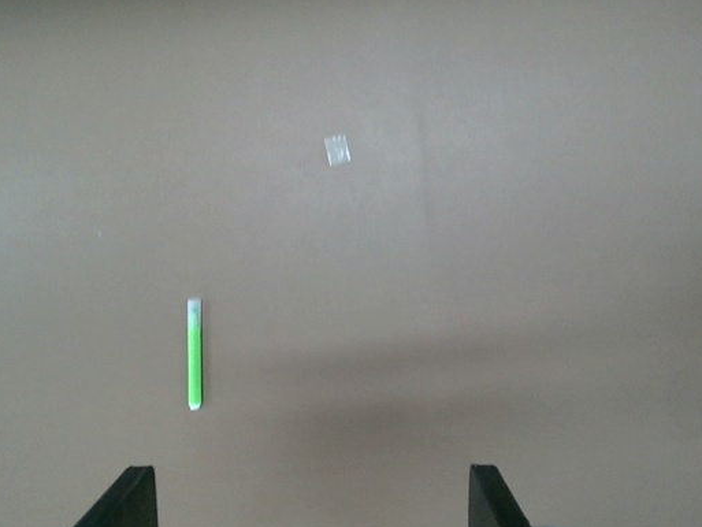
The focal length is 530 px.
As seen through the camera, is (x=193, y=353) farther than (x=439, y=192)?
Yes

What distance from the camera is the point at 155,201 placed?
62.7cm

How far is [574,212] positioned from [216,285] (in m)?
0.413

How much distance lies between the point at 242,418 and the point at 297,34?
450 millimetres

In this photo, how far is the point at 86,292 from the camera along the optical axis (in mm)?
643

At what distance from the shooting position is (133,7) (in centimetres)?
61.3

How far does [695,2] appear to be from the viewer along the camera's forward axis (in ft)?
1.817

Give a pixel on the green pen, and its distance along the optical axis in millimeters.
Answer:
[196,353], 632 millimeters

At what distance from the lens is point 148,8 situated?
2.006ft

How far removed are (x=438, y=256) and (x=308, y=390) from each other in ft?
0.717

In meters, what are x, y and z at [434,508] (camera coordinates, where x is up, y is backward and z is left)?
(-0.290, -0.618, -0.099)

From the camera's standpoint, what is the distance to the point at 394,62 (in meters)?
0.589

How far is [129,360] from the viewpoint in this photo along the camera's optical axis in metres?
0.644

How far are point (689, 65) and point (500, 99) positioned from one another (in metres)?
0.196

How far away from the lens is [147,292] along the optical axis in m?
0.636

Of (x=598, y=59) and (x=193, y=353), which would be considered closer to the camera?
(x=598, y=59)

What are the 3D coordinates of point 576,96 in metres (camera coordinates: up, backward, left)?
(0.179, -0.572, -0.243)
